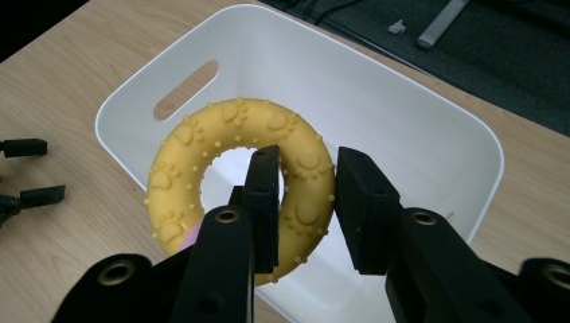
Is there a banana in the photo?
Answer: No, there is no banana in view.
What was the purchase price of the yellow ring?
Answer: The photo cannot show this.
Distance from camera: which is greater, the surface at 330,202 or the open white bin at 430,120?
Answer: the open white bin at 430,120
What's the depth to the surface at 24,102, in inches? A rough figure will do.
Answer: 16 inches
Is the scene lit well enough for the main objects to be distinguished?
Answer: Yes, the lighting is sufficient to make out the main objects clearly.
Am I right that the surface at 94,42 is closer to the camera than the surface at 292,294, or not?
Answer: no
